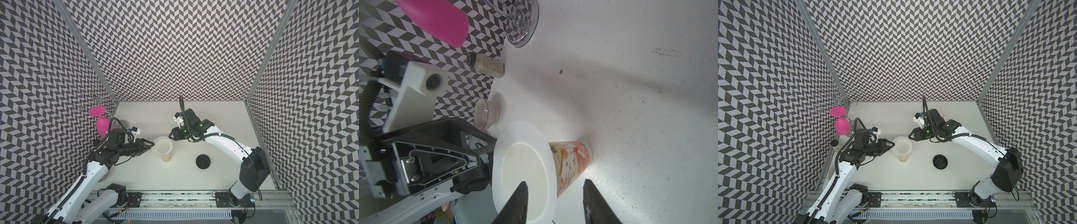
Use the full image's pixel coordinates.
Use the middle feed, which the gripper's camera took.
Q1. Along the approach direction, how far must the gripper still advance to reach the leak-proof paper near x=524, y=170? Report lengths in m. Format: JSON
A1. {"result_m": 0.04}

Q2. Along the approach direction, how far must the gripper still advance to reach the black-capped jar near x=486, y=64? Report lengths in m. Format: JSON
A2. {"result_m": 0.38}

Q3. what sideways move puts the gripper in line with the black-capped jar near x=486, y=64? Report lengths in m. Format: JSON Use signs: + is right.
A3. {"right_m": -0.20}

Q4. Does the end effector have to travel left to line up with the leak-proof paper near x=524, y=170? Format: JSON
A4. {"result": true}

